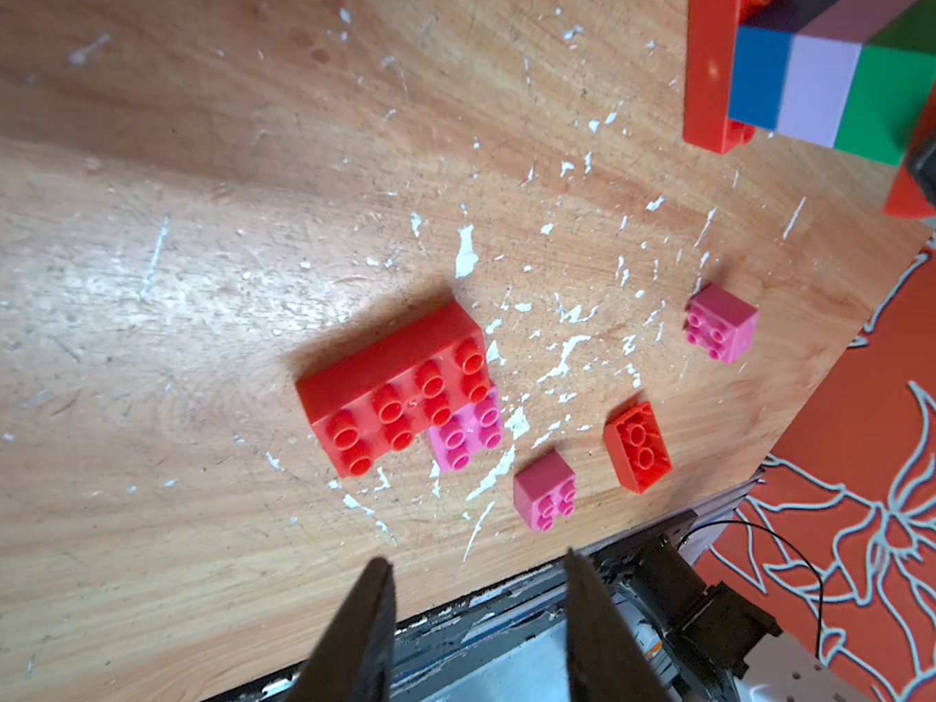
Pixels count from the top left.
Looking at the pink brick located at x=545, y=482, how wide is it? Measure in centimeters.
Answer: 3.8 cm.
